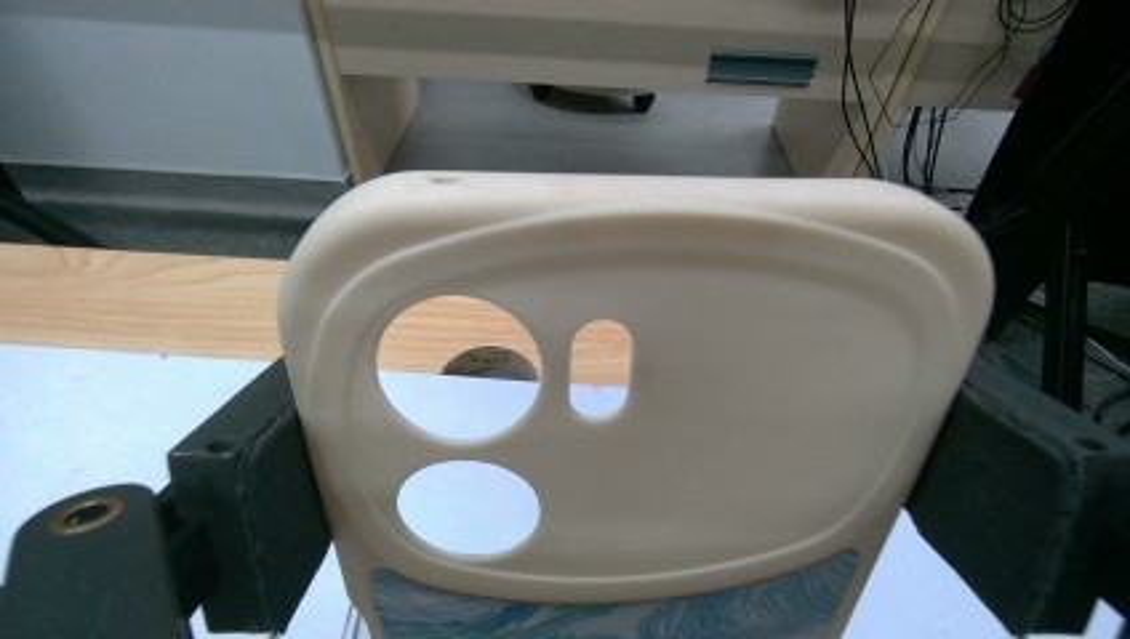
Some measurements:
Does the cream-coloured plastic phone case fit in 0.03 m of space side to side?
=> Nope.
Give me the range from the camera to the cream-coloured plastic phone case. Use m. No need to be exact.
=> 0.07 m.
